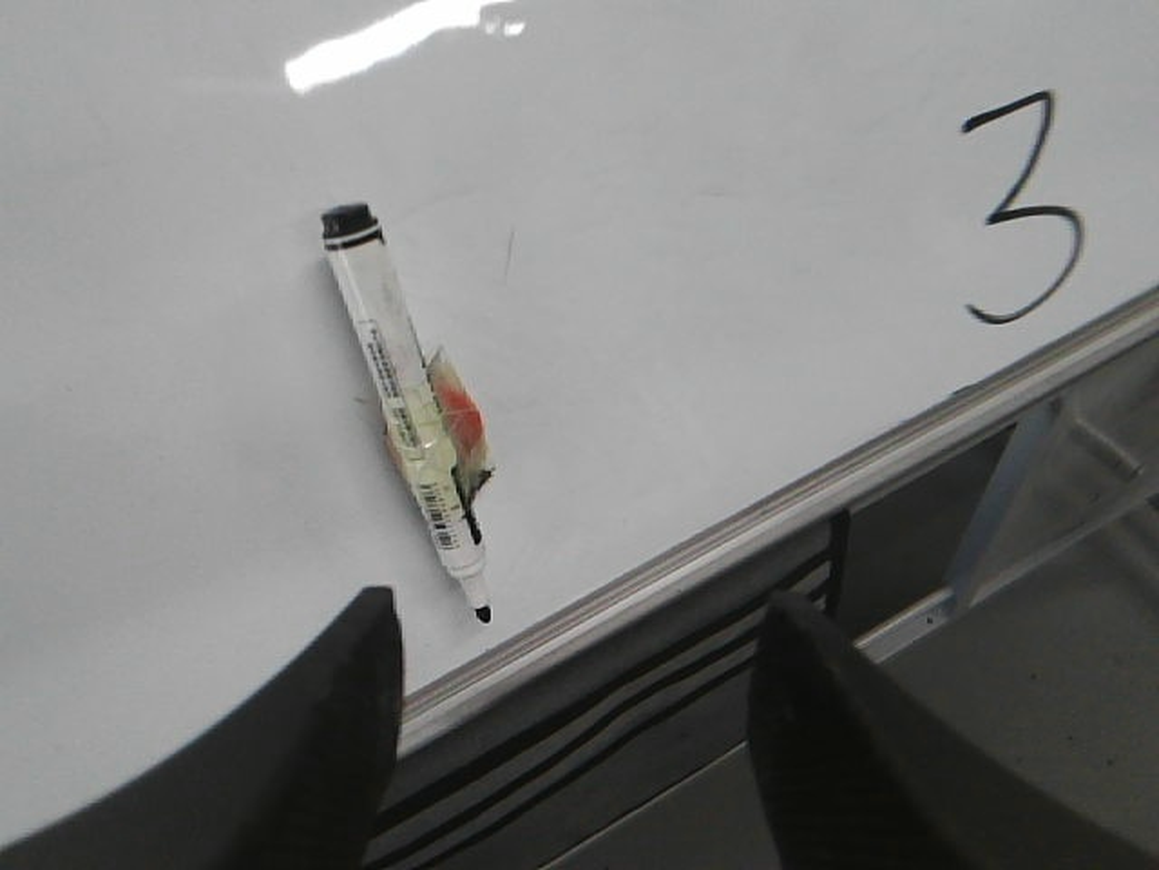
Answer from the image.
- How much jaw opening does the marker located at (352, 234) require? [millimeters]
- 15 mm
